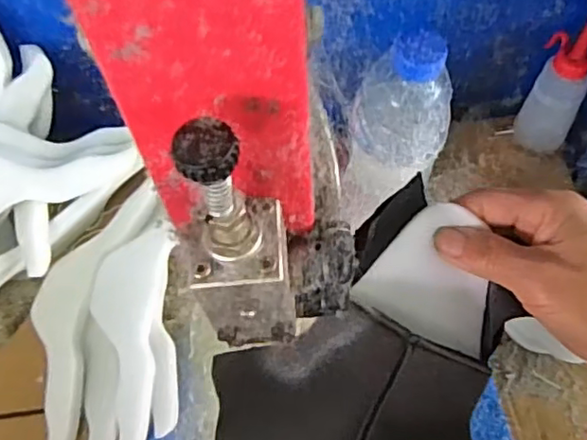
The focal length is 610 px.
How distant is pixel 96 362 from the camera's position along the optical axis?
504 mm

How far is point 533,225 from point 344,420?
0.471 feet

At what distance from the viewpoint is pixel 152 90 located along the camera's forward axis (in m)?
0.182

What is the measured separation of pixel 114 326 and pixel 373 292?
0.857 ft

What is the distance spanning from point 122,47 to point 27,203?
40.9 centimetres

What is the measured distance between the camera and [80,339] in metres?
0.510

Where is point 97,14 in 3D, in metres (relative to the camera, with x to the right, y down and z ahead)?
(-0.049, -0.051, 0.158)

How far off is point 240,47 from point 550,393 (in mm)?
442

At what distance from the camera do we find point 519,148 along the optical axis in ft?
2.041

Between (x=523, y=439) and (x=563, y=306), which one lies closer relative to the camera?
(x=563, y=306)

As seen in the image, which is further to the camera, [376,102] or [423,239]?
[376,102]

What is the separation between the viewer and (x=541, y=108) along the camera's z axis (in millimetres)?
583

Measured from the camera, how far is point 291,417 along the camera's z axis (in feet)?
1.053

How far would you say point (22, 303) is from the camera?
22.67 inches

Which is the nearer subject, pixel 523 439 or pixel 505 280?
pixel 505 280

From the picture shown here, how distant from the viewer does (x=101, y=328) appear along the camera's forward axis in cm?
50.9

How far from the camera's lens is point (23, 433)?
50.2 cm

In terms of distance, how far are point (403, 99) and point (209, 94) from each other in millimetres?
326

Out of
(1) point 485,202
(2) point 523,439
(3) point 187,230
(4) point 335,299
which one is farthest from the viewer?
(2) point 523,439

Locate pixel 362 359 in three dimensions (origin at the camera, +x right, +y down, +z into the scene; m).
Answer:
(0.037, 0.075, 0.321)

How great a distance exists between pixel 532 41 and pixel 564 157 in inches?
4.81

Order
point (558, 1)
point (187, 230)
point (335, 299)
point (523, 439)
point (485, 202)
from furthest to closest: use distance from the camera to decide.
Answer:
point (558, 1) → point (523, 439) → point (485, 202) → point (335, 299) → point (187, 230)

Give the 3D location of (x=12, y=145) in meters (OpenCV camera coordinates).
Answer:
(-0.225, -0.059, 0.508)
